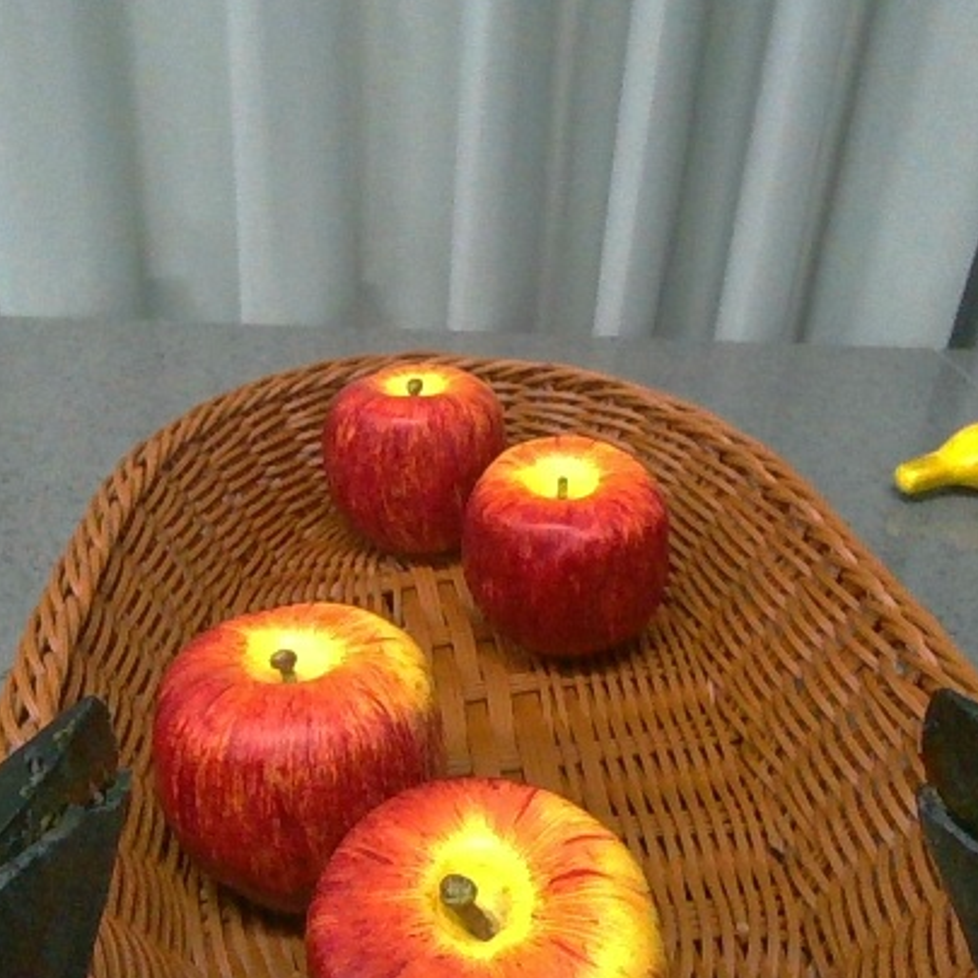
Aligning the TCP with the wicker basket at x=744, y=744 requires a shift to the right.
In the gripper's frame, the wicker basket sits relative to its pointing line, up or down, at 14 cm down.
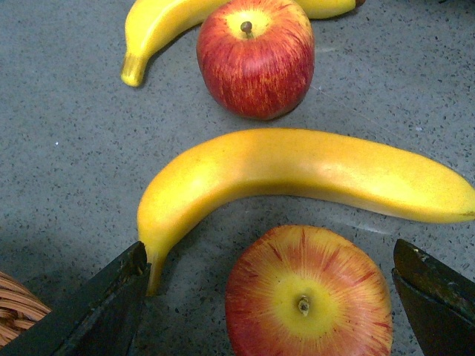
Aligning the TCP with the yellow banana at x=154, y=21 requires a shift to the left.
In the gripper's frame, the wicker basket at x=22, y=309 sits relative to its pointing line, up or down, at 3 cm down.
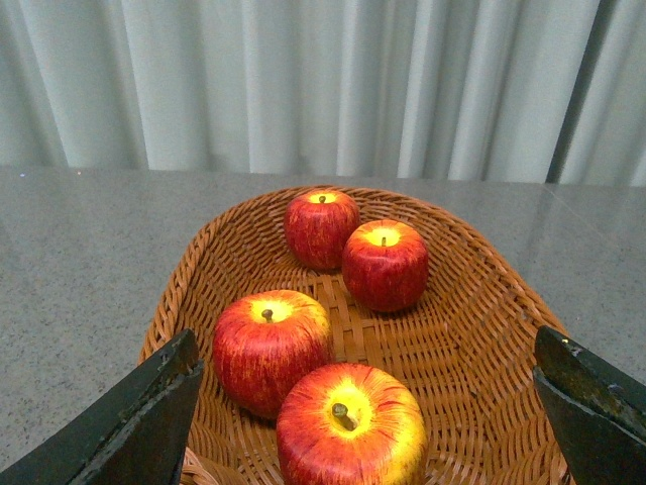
Aligning the TCP with the wicker basket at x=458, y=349 requires a shift to the right.
In the gripper's frame, the wicker basket sits relative to its pointing line, up or down, at 14 cm down.
